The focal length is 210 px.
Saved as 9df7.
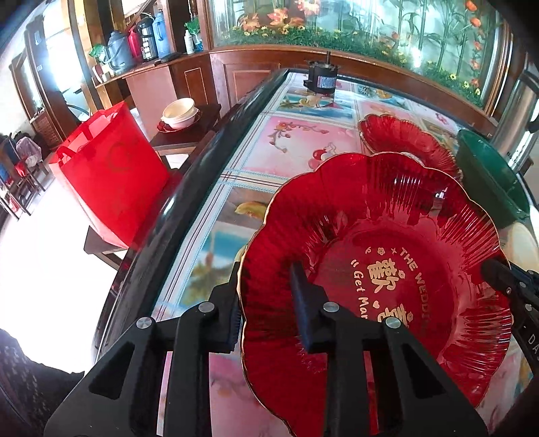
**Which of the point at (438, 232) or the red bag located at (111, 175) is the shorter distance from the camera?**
The point at (438, 232) is closer.

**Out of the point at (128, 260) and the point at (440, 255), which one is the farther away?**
the point at (128, 260)

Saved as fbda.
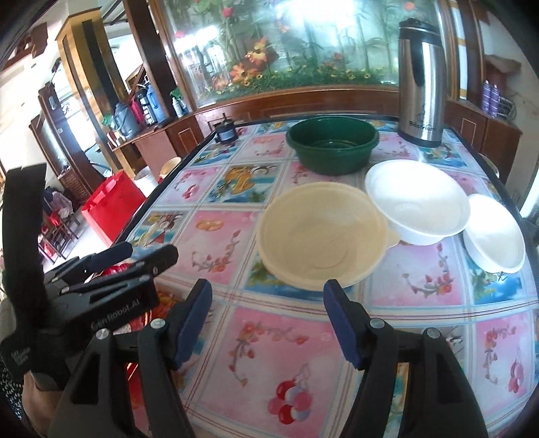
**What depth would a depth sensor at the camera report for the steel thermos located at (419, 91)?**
It's about 0.28 metres away.

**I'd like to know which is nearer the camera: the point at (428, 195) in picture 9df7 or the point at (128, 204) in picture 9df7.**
Pretty sure it's the point at (428, 195) in picture 9df7.

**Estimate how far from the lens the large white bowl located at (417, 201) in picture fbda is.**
It's 0.25 metres away.

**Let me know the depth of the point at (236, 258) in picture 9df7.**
Somewhere near 0.16 metres.

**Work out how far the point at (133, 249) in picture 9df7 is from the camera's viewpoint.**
It's roughly 0.17 metres from the lens.

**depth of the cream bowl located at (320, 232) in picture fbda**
Roughly 0.27 metres from the viewpoint.

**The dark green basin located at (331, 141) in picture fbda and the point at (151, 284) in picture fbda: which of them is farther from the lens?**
My answer is the dark green basin located at (331, 141) in picture fbda.

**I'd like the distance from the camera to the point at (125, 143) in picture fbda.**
Looks like 1.40 metres.

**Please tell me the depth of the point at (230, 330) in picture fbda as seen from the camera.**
About 0.21 metres.

